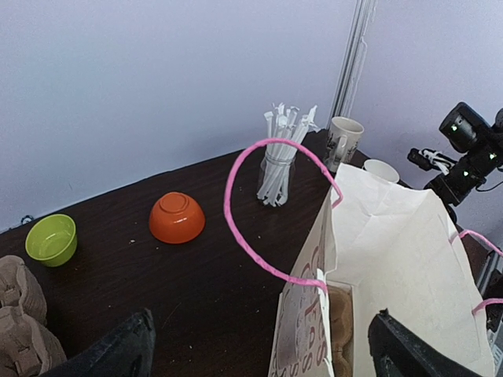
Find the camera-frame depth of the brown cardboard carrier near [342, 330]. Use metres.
0.345 m or so.
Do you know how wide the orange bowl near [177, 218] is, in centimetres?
It measures about 10.8 cm.
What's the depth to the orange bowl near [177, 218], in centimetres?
It's roughly 47.3 cm from the lens.
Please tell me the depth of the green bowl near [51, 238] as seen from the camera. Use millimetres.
Somewhere near 418 mm.
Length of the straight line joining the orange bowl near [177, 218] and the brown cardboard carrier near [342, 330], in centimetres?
Roughly 34.2 cm.
